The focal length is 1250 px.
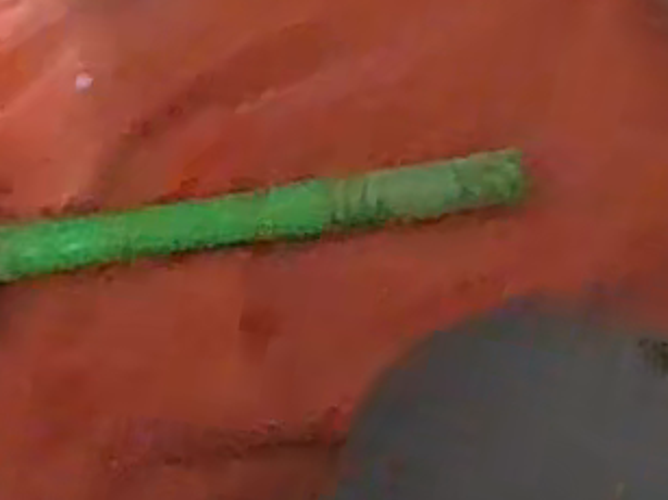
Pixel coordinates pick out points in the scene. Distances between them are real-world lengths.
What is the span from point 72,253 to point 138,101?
89mm

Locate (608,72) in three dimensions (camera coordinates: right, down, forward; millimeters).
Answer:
(147, -94, 703)

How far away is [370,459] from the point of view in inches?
27.02

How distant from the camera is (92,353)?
0.664 metres

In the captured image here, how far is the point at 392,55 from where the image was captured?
0.697 meters

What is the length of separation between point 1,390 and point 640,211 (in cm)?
35.8

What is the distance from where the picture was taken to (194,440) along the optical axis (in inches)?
26.69

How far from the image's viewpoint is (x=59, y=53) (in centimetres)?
65.6

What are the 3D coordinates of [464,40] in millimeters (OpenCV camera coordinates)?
(70, -113, 704)

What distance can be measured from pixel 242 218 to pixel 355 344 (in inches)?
3.72

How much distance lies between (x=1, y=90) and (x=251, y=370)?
19.8 cm

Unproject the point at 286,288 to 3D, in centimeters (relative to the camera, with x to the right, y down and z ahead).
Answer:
(-2.6, 2.1, 67.8)

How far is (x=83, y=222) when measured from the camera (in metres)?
0.649

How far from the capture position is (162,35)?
667mm

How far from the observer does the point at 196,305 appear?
67.0 centimetres

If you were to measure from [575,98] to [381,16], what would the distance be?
0.377 ft

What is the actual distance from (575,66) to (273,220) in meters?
0.186

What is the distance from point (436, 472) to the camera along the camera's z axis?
687mm
